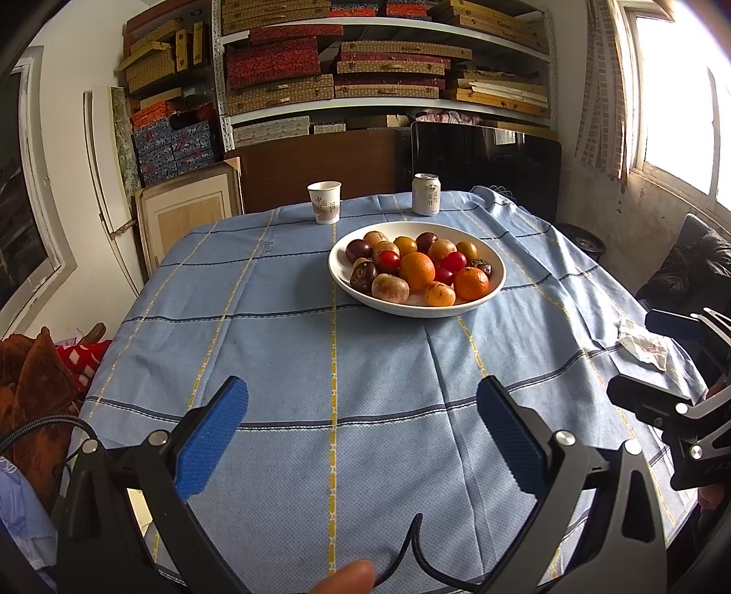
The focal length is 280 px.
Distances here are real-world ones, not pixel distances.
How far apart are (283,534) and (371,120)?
1.590 m

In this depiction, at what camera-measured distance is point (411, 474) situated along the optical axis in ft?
0.627

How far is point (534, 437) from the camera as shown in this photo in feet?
0.205

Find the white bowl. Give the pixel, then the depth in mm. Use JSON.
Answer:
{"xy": [495, 285], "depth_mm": 342}

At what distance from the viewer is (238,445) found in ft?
0.703

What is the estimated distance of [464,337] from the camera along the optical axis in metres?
0.310

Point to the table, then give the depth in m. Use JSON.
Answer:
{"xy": [283, 365], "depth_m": 0.293}

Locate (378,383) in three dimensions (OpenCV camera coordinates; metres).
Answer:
(0.016, 0.081, 0.269)

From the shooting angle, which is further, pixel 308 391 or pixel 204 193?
pixel 204 193

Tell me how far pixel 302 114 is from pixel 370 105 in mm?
350

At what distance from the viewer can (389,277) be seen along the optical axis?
0.327 m

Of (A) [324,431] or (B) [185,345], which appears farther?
(B) [185,345]

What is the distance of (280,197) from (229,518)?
1.391 meters

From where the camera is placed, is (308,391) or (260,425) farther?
(308,391)

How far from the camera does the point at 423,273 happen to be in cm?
33.9

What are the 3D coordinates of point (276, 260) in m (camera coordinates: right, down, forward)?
(-0.151, -0.072, 0.482)

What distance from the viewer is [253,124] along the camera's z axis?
116.6 cm

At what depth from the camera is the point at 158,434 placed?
60 millimetres

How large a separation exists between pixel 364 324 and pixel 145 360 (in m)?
0.301
